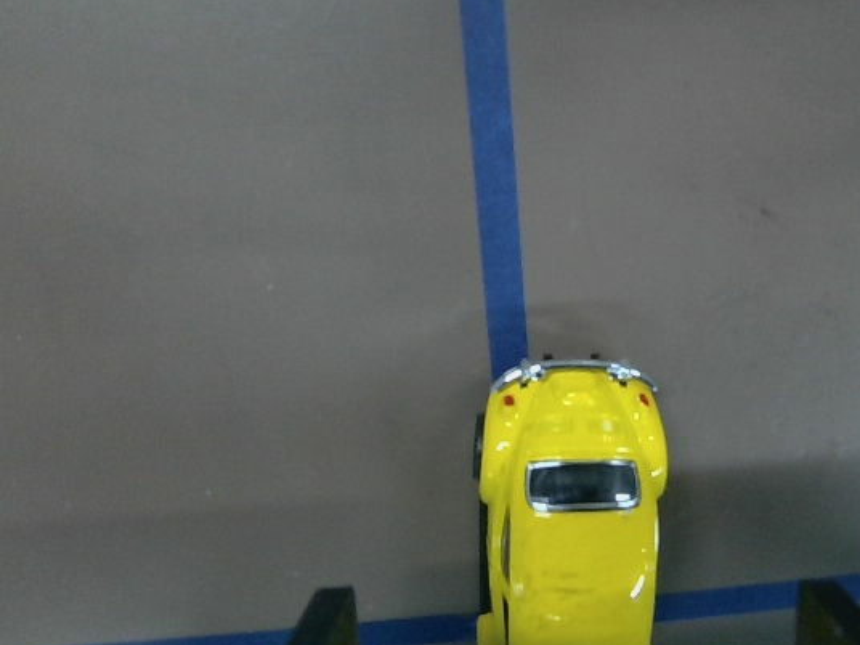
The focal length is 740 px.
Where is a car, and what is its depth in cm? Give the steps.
Location: (568, 438)
Endpoints: (483, 538), (658, 538)
Apparent size = 658 - 483 = 175 px
Real size: about 4.1 cm
Depth = focal length * real size / apparent size = 740 * 4.1 / 175 = 17.3 cm
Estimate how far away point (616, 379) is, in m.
0.181
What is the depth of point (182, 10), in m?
0.166
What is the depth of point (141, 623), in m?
0.210
